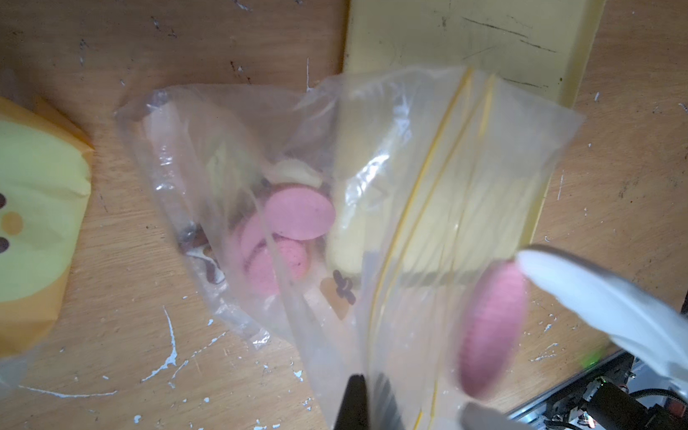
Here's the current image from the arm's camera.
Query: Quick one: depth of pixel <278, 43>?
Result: About 18.1 cm.
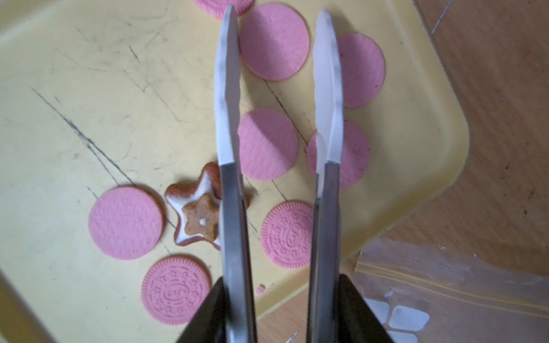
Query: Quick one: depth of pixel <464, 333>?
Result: About 18.5 cm.
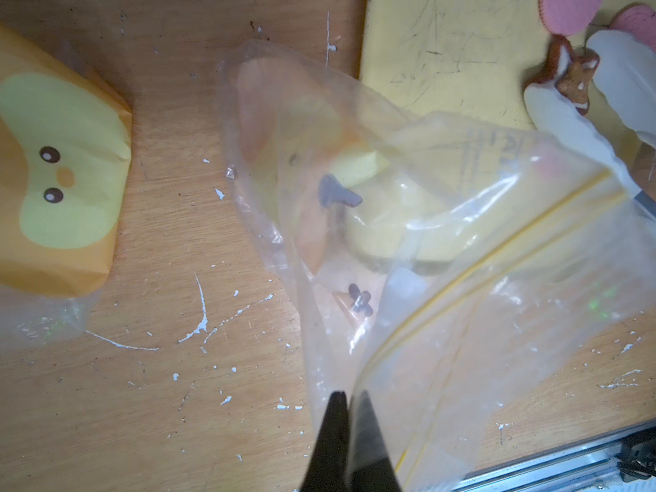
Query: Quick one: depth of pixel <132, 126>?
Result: About 17.5 cm.
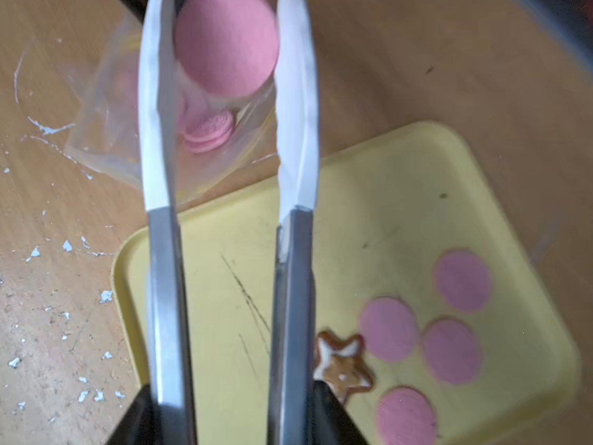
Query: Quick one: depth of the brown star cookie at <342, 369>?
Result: About 28.0 cm.
